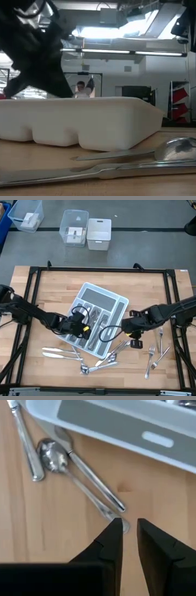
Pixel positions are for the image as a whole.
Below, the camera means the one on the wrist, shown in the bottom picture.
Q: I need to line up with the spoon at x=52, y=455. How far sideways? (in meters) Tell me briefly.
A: Roughly 0.098 metres to the left for the spoon at x=52, y=455.
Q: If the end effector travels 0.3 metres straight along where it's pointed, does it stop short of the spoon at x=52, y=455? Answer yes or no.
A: No.
